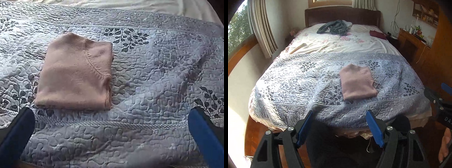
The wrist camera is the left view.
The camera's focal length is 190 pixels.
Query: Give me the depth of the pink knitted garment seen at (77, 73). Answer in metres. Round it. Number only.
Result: 0.55
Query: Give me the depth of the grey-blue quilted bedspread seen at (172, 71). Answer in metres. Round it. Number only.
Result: 0.65
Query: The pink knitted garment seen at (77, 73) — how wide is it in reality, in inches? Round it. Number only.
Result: 9
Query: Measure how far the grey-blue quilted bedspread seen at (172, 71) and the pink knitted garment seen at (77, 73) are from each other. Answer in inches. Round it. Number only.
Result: 13
